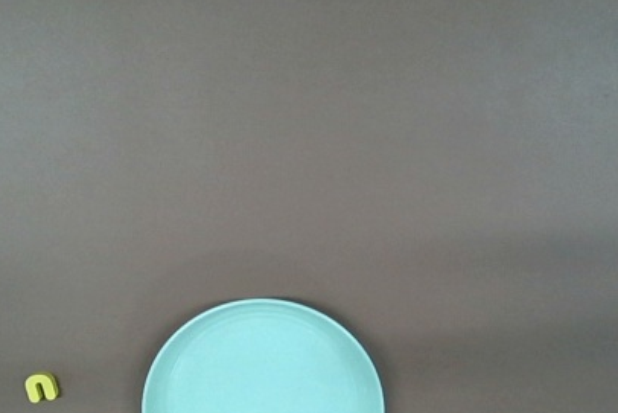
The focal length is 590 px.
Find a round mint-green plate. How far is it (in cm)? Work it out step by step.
Location: (264, 396)
Endpoints: (143, 410), (384, 410)
Apparent span = 384 - 143 = 241 px
True span ≈ 19.9 cm
Distance from the camera = focal length * true span / apparent span = 590 * 19.9 / 241 = 48.7 cm
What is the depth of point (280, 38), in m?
0.443
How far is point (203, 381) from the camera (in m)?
0.496
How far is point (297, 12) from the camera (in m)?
0.439
